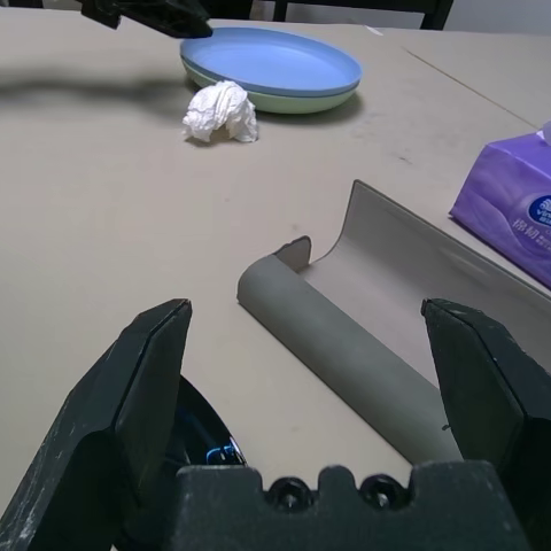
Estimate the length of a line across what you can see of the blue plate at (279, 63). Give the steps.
True span ≈ 18.7 cm
Endpoints: (180, 47), (360, 77)
Apparent span = sqrt((360 - 180)^2 + (77 - 47)^2) = 182 px
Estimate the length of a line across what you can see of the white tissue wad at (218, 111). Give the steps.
True span ≈ 5.7 cm
Endpoints: (187, 111), (254, 111)
Apparent span = 254 - 187 = 67 px
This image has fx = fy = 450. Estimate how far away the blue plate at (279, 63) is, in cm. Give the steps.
Distance = focal length * true span / apparent span = 450 * 18.7 / 182 = 46.2 cm
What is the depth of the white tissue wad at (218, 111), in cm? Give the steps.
Distance = focal length * true span / apparent span = 450 * 5.7 / 67 = 38.3 cm
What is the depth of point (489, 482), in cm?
6.0
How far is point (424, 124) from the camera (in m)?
0.477
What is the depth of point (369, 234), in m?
0.266
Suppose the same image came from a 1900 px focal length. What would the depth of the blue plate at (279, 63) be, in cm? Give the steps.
Distance = focal length * true span / apparent span = 1900 * 18.7 / 182 = 195.2 cm
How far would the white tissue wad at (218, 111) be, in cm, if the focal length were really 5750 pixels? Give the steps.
Distance = focal length * true span / apparent span = 5750 * 5.7 / 67 = 489.2 cm
